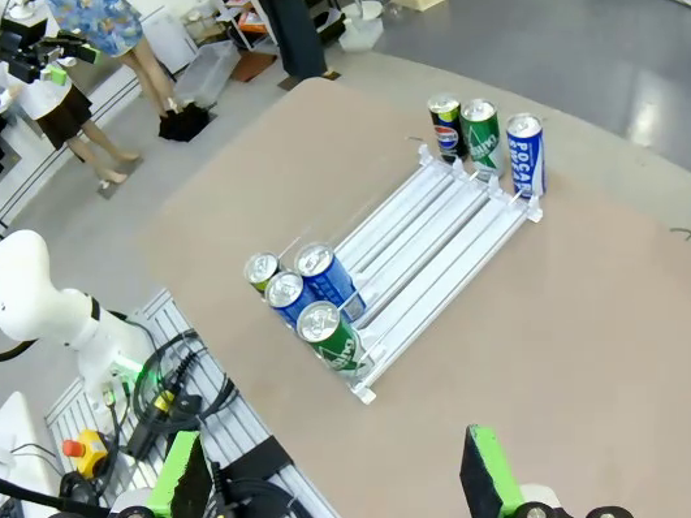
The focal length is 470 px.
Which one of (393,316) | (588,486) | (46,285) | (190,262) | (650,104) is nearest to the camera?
(588,486)

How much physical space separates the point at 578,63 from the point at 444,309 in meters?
2.155

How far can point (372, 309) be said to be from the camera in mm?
678

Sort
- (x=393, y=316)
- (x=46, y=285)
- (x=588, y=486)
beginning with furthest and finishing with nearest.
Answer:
(x=46, y=285) → (x=393, y=316) → (x=588, y=486)

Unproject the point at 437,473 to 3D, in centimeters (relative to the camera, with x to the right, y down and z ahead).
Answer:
(11.1, 25.5, 52.1)

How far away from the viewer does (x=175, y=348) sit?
0.980 metres

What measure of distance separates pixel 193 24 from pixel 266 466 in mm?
3816

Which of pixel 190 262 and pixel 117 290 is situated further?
pixel 117 290

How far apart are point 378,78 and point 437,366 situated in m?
2.339

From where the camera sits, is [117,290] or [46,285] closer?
[46,285]

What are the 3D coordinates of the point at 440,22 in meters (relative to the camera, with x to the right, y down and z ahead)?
(0.609, -1.536, 2.780)

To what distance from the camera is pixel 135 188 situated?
9.715ft

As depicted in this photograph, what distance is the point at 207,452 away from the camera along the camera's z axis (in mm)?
815

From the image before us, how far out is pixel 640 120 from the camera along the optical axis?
1796 millimetres

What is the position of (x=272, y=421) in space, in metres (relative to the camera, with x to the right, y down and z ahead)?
(-0.104, 0.229, 0.642)

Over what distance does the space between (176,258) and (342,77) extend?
217.0 cm

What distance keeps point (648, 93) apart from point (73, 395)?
8.440ft

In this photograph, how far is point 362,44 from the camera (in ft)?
9.239

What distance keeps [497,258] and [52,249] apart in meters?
3.337

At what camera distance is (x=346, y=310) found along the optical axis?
64.8 cm

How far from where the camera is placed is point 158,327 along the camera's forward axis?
1.035 metres

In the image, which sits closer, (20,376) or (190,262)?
(190,262)

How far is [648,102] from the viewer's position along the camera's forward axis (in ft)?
6.034
